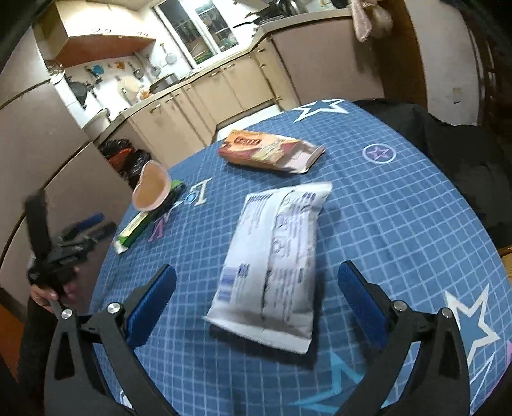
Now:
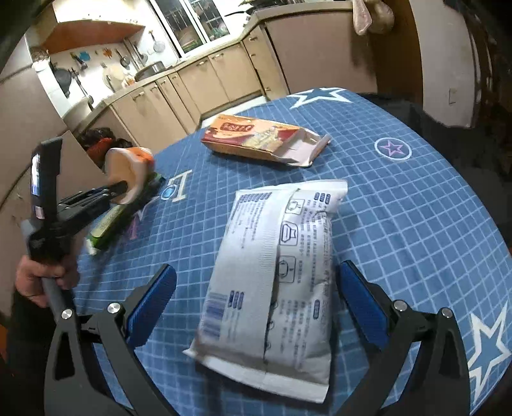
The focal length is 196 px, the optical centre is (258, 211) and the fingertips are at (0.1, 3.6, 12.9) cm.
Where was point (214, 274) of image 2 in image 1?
[227, 257]
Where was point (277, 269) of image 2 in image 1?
[272, 247]
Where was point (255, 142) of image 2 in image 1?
[262, 154]
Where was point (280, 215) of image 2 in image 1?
[276, 209]
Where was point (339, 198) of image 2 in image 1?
[323, 196]
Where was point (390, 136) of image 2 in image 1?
[378, 142]
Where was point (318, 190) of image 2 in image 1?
[307, 190]
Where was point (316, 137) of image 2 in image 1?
[312, 148]
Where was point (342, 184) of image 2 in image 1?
[328, 185]
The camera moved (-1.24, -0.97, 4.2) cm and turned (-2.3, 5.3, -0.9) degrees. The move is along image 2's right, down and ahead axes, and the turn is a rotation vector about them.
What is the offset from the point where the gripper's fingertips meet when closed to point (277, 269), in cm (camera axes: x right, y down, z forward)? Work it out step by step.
Match in image 1: (272, 247)
Lens distortion: small
With the camera's turn undone = (272, 247) rotated by (2.3, -5.3, 0.9) degrees = (253, 239)
Shift in y = 239 − 269 = -30 px
Pixels from centre = 239 − 211 = 28 px
Depth = (focal length × move down − pixels from centre × move ahead) / shift = (196 × (-0.97) − 28 × 4.2) / (-30) = (-190.12 − 117.6) / (-30) = -307.72 / (-30) = 10.3 cm
Right of the camera ≈ 1.1 cm
Down from the camera ≈ 3.2 cm
Offset = (right, down, depth) − fingertips = (1.1, 3.2, 10.3) − (0.1, 3.6, 12.9) = (1.0, -0.4, -2.6) cm
Between the fingers? maybe
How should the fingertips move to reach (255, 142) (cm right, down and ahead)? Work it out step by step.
Match in image 1: (262, 154)
Lens distortion: small
With the camera's turn undone = (262, 154) rotated by (2.3, -5.3, 0.9) degrees = (245, 145)
Shift in x = 245 − 255 = -10 px
Pixels from centre = 245 − 258 = -13 px
Depth = (focal length × move right − pixels from centre × move ahead) / shift = (196 × (-1.24) − (-13) × 4.2) / (-10) = (-243.04 − (-54.6)) / (-10) = -188.44 / (-10) = 18.8 cm
Right of the camera ≈ -0.3 cm
Down from the camera ≈ -6.9 cm
Offset = (right, down, depth) − fingertips = (-0.3, -6.9, 18.8) − (0.1, 3.6, 12.9) = (-0.4, -10.5, 5.9) cm
Between the fingers? no
